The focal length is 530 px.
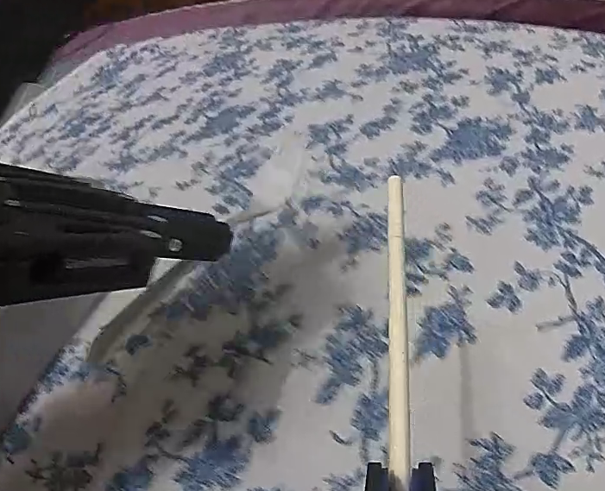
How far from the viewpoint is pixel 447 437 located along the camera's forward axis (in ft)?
0.68

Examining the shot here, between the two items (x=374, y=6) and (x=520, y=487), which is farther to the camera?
(x=374, y=6)

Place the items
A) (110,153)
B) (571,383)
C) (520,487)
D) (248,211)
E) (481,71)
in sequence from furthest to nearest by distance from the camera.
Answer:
1. (110,153)
2. (481,71)
3. (248,211)
4. (571,383)
5. (520,487)

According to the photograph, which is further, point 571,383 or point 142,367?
point 142,367

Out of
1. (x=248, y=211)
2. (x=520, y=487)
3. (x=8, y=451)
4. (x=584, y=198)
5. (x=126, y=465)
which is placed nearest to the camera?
(x=520, y=487)

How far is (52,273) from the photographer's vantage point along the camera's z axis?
0.462ft

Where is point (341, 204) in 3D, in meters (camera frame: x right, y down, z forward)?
(0.025, -0.026, 0.345)

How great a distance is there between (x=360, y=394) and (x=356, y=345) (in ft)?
0.10

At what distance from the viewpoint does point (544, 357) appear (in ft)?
0.74

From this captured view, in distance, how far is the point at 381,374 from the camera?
0.24 m

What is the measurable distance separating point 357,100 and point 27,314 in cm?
31.6

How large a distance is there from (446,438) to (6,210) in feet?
0.62

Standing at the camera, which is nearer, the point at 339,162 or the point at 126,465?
the point at 126,465

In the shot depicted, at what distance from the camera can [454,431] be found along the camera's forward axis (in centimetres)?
20.9

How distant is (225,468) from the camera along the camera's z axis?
0.734ft

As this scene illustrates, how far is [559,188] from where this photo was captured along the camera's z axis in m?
0.31

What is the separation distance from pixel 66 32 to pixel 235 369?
183 mm

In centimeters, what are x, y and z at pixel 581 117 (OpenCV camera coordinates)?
(21.2, -11.0, 37.2)

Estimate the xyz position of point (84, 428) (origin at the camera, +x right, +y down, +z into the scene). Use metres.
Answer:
(-0.123, 0.093, 0.262)

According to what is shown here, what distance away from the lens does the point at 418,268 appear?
286 millimetres

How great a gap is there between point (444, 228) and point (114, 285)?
0.675 feet

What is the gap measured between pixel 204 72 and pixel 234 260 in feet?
1.21

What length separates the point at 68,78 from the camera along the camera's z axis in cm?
80.1
